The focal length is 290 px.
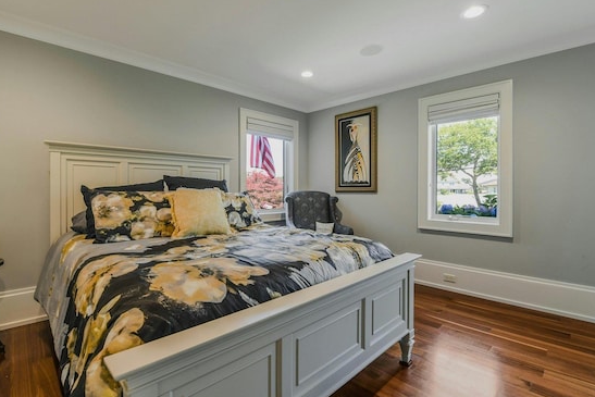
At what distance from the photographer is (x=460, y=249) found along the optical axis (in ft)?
10.7

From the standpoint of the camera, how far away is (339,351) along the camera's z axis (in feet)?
4.89

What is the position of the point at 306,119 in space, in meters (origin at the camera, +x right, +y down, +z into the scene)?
(0.12, -1.25, 4.66)

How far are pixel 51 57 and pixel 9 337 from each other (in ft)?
7.35

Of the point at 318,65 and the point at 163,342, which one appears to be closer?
the point at 163,342

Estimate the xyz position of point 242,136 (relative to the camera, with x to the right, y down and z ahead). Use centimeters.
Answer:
(-72, -79, 372)

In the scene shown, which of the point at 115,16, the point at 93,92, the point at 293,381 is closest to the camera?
the point at 293,381

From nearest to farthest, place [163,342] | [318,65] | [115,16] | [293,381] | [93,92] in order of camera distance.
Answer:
[163,342]
[293,381]
[115,16]
[93,92]
[318,65]

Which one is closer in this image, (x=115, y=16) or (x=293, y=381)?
(x=293, y=381)

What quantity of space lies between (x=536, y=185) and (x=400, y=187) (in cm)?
127

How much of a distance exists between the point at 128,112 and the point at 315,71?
1979 millimetres

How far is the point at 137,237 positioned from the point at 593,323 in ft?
12.1

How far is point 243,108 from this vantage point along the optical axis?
3.75 m

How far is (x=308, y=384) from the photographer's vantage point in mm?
1310

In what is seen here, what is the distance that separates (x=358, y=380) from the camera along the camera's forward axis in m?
1.75

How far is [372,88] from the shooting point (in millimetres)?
3817

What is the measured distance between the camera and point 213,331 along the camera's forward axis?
36.9 inches

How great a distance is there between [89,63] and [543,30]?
3879 mm

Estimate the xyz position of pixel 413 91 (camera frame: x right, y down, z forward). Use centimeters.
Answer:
(136, -126, 357)

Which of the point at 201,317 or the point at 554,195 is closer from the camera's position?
the point at 201,317

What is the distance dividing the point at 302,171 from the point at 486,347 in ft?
10.4

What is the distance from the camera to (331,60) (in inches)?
118

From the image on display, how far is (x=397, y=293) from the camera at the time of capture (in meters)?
1.92
